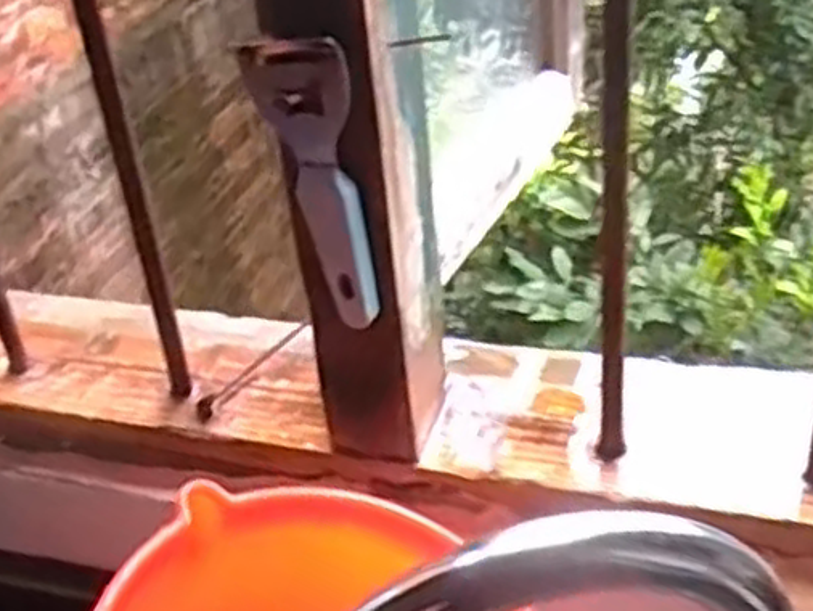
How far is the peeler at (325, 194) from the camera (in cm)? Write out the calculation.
Endpoints: (271, 38), (367, 327)
Physical span ≈ 14.3 cm
Apparent span = √((367 − 271)² + (327 − 38)²) = 305 px
Focal length ≈ 1060 px
Distance from the camera = focal length × physical span ÷ apparent span = 1060 × 14.3 ÷ 305 = 49.7 cm
